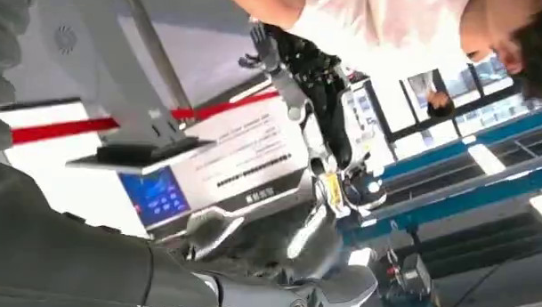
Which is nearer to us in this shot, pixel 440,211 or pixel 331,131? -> pixel 331,131
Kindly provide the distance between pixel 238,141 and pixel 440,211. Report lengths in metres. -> 3.3
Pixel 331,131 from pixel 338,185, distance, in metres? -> 0.3
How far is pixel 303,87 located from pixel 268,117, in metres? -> 4.1
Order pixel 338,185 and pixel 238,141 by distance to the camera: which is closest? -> pixel 338,185
